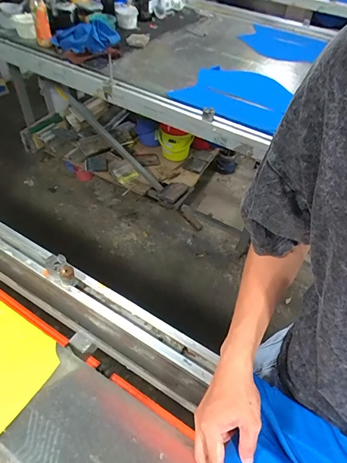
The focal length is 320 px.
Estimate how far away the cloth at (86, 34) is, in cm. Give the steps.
Endpoints: (54, 45), (116, 30)
Physical span ≈ 27.2 cm
Span in the image = √((116 - 54)² + (45 - 30)²) = 64 px
Depth = focal length × physical span / span in the image = 320 × 27.2 / 64 = 136.0 cm
